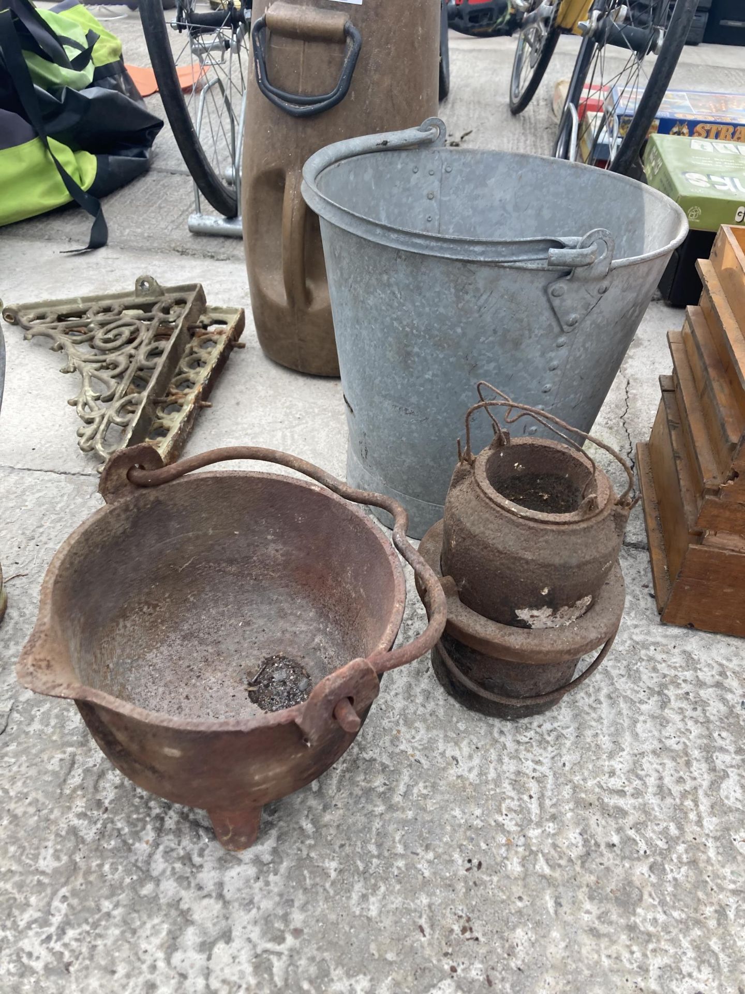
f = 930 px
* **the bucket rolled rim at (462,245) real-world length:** 27.2 cm.
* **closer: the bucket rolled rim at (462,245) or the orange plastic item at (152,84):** The bucket rolled rim.
